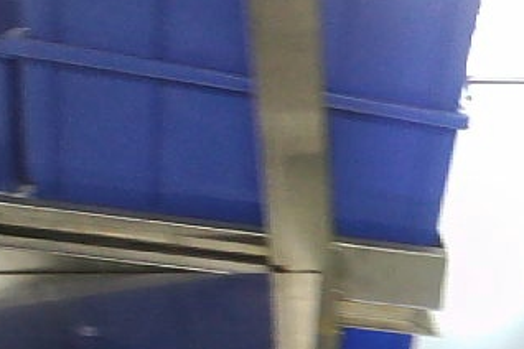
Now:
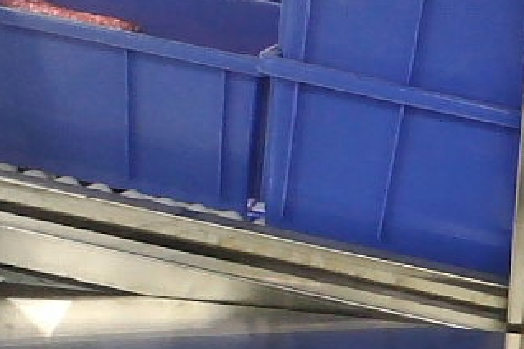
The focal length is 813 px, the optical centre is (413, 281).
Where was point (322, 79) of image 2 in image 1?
[70, 57]
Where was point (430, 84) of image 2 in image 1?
[176, 58]
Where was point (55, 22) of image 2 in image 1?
out of view
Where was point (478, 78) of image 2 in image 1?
[218, 50]
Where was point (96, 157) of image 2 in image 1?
out of view
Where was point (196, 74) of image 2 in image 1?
out of view
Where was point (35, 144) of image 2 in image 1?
out of view
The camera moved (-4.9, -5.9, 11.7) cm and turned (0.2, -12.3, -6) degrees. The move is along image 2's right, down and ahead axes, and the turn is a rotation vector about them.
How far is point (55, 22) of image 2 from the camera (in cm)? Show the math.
Same point in image 1: out of view, so can't triangulate
Estimated depth ≈ 79.6 cm
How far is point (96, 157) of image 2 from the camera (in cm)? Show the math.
Same point in image 1: out of view, so can't triangulate
Estimated depth ≈ 87.3 cm
